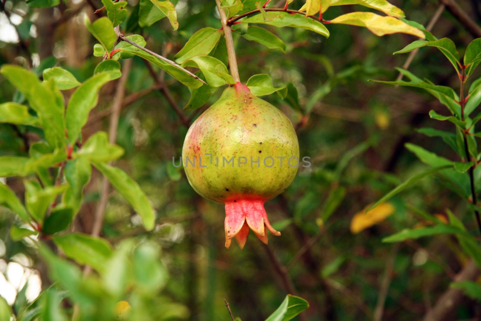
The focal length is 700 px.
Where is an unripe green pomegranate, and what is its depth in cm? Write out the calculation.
Position in the image: (241, 159)
Edges: (237, 82), (243, 247)
Span in pixels = sqrt((243 - 237)^2 + (247 - 82)^2) = 165 px
True span: about 9.2 cm
Depth = focal length * true span / span in pixels = 700 * 9.2 / 165 = 39.0 cm
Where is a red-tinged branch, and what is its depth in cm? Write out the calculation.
Position in the image: (275, 9)
Edges: (227, 21), (330, 21)
Span in pixels = 330 - 227 = 103 px
True span: about 6.0 cm
Depth = focal length * true span / span in pixels = 700 * 6.0 / 103 = 40.8 cm
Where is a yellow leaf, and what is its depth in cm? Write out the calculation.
Position in the image: (377, 23)
Edges: (330, 20), (424, 33)
Span in pixels = sqrt((424 - 330)^2 + (33 - 20)^2) = 95 px
True span: about 4.8 cm
Depth = focal length * true span / span in pixels = 700 * 4.8 / 95 = 35.4 cm
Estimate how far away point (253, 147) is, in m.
0.38
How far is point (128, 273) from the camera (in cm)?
27.4
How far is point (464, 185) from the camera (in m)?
0.50
